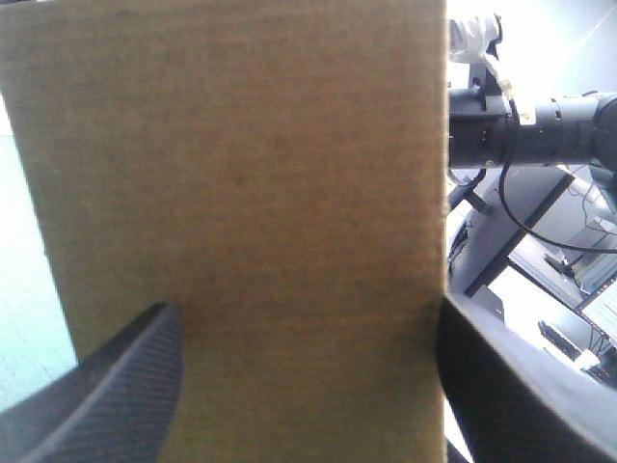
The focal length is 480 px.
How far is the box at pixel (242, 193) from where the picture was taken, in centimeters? 10.9
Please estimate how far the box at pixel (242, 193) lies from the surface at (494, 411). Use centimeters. 6.7
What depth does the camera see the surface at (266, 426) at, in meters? 0.127
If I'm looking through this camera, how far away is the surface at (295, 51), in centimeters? 10.0
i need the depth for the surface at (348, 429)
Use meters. 0.126
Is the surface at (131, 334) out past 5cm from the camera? yes
